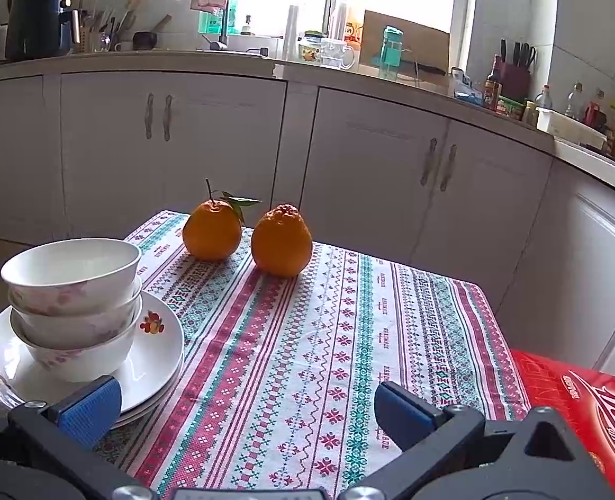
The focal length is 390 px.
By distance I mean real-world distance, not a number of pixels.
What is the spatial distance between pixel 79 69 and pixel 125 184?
42.4cm

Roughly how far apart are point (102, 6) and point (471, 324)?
178.5 cm

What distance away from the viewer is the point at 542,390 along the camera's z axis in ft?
1.38

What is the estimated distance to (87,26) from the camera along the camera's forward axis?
51.28 inches

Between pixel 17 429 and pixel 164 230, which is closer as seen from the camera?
pixel 17 429

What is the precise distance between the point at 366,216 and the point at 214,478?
1.00 meters

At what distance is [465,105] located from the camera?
99.0 cm

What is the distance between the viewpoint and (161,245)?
53.4 centimetres

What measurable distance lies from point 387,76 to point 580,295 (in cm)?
91.5

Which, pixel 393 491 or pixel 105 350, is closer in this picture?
pixel 393 491

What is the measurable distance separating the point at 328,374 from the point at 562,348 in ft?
2.71

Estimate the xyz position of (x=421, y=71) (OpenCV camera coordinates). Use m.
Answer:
(0.448, -0.678, 1.348)

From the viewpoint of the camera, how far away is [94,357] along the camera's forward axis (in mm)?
240

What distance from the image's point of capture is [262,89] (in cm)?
104.1

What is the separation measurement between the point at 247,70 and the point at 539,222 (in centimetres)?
98.4

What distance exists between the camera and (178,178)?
3.823 feet

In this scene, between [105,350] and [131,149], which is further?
[131,149]

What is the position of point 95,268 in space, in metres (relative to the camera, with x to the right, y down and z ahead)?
(-0.170, 0.012, 0.286)

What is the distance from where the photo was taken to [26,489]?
0.04m

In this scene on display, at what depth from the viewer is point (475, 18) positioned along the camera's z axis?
4.336 ft

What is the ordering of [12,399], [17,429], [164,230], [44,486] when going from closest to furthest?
[44,486]
[17,429]
[12,399]
[164,230]

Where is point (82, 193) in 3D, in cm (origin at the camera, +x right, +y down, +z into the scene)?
(-76.5, -21.3, 119.6)

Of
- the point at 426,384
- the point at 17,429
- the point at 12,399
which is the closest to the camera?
the point at 17,429
